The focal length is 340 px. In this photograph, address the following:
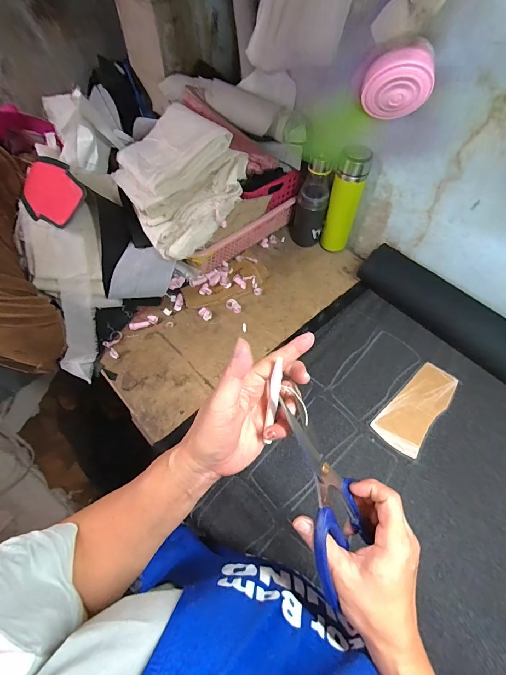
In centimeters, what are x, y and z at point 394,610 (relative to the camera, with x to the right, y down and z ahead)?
(10.6, 20.5, 25.3)

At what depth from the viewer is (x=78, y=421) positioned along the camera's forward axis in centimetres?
102.3

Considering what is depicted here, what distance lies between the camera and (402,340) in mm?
678

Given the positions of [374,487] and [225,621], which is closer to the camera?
[225,621]

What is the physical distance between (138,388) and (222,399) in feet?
1.386

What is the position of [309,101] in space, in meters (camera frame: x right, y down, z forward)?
(0.116, -0.487, 0.695)

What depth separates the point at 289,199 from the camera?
31.15 inches

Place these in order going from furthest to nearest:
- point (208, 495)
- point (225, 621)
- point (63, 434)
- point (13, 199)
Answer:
point (63, 434), point (13, 199), point (208, 495), point (225, 621)

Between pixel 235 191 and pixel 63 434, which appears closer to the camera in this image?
pixel 235 191

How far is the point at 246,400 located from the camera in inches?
10.82

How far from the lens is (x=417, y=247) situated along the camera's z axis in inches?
27.74

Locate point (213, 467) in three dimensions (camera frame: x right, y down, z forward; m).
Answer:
(-0.031, 0.103, 0.269)

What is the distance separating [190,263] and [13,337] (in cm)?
34.0

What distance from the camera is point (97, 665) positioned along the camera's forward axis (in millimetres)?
188

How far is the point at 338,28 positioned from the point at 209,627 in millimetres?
648

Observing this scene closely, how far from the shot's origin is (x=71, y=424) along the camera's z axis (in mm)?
1014

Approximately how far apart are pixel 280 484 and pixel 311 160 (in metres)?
0.607

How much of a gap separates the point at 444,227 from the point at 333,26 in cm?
38.3

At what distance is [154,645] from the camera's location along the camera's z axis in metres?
0.202

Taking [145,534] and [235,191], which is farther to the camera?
[235,191]

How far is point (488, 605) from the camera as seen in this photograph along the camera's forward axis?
455 millimetres

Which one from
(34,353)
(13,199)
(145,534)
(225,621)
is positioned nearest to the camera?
(225,621)

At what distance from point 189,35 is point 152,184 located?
37.2cm
